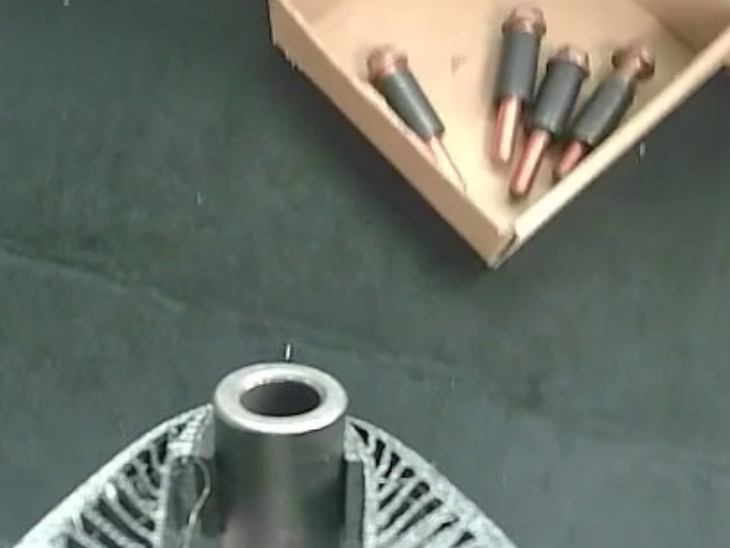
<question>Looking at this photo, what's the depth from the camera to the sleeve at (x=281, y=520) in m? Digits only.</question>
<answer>0.119</answer>
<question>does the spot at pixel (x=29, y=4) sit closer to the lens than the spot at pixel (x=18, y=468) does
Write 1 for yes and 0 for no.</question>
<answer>0</answer>
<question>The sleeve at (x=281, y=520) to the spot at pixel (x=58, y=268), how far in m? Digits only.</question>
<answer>0.277</answer>
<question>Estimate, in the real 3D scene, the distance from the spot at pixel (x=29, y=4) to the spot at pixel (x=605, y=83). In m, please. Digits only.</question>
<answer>0.283</answer>
